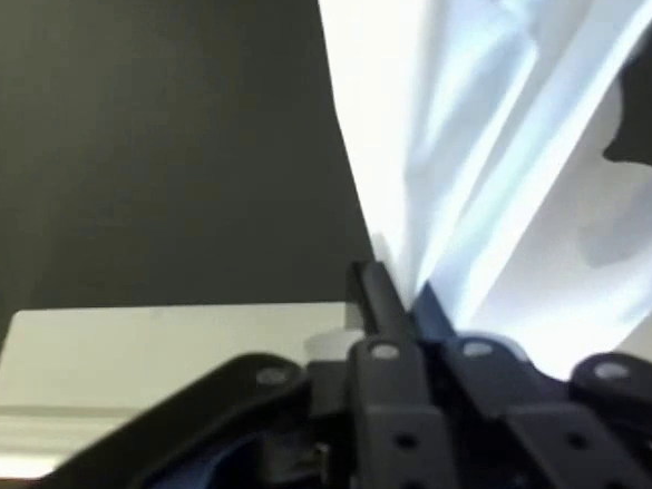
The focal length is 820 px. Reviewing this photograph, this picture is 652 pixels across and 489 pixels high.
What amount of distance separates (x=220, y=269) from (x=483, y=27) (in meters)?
0.151

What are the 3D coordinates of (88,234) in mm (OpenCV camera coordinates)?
(-90, -4, 303)

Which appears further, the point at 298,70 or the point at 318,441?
the point at 298,70

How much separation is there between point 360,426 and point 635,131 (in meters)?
0.199

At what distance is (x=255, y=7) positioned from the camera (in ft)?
1.024

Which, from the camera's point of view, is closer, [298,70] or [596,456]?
[596,456]

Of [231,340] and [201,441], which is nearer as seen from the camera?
[201,441]

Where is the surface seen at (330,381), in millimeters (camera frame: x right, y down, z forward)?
(0, 21, 130)

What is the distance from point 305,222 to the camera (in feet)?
0.921

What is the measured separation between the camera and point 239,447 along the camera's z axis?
11.0 centimetres

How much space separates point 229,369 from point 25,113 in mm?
246

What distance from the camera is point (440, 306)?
15.1 cm

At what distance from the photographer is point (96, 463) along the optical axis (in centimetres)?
9.9

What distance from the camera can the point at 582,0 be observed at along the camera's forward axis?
16.4 centimetres

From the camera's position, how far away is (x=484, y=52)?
160 millimetres

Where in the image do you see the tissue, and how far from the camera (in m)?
(472, 64), 0.160 m

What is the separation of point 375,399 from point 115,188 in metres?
0.218

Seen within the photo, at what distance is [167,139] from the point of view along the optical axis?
0.307 m
